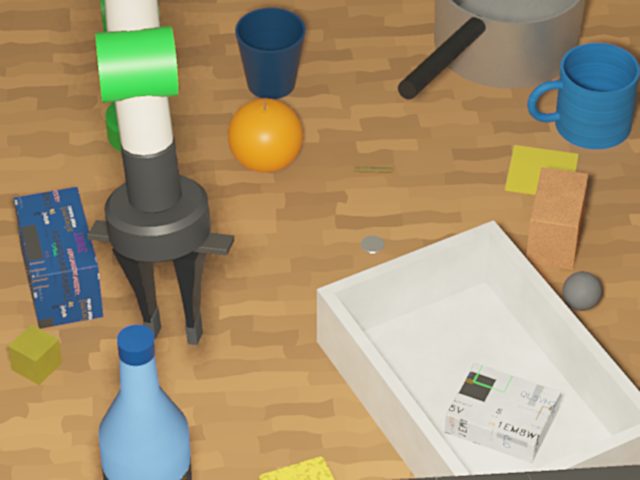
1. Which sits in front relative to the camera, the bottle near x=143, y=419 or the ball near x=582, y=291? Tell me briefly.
The bottle, it seems.
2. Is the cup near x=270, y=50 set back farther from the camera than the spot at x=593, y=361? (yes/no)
yes
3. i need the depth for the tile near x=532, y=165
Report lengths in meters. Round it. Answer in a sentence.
It's 2.3 m away.
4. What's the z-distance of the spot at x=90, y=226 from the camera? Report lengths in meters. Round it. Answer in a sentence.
It's roughly 2.2 m from the lens.
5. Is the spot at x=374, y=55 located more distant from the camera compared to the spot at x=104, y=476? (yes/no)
yes
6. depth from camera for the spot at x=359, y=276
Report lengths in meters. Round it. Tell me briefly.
2.1 m or so.
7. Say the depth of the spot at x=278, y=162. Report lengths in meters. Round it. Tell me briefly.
Looks like 2.3 m.
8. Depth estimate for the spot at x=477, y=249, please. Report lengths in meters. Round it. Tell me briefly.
2.1 m from the camera.
